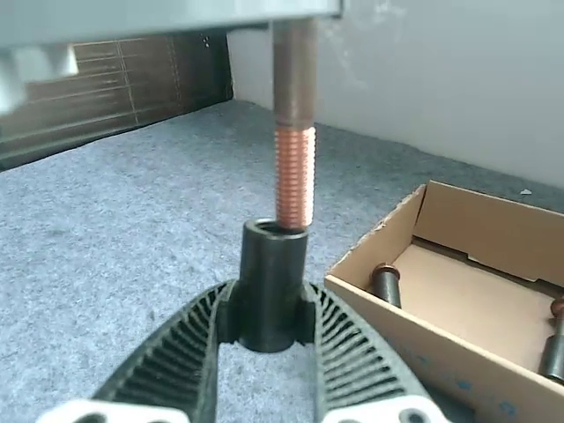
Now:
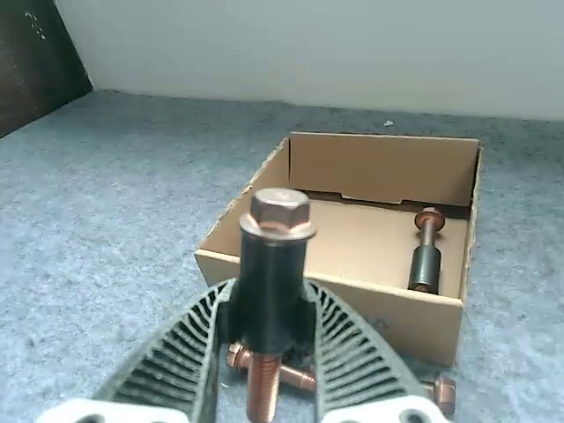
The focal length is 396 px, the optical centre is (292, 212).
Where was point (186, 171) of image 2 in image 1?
hidden
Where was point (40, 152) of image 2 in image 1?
[182, 144]
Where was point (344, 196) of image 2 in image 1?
[470, 257]
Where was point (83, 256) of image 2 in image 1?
[206, 249]
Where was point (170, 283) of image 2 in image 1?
hidden
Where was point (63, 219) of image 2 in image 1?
[193, 210]
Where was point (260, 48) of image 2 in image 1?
[404, 90]
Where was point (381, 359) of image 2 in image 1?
on the gripper
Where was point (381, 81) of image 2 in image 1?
[528, 147]
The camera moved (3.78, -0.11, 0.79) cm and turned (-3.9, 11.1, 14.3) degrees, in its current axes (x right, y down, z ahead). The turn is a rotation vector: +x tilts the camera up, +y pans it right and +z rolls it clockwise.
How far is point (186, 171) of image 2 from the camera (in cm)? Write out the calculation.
Match in image 1: hidden, so can't triangulate
Depth by eye ≈ 42.6 cm
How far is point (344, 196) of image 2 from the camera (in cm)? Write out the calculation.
Match in image 1: (470, 257)
Lens distortion: small
Corrected for the turn = (470, 257) rotated by (3.9, -11.1, -14.3) degrees = (386, 195)
Disparity in x = 386 − 344 = 42 px
Pixels from centre = 386 − 292 = 94 px
Depth = (focal length × move right − pixels from centre × move ahead) / disparity = (396 × 3.78 − 94 × 0.79) / 42 = (1496.88 − 74.26) / 42 = 1422.62 / 42 = 33.9 cm
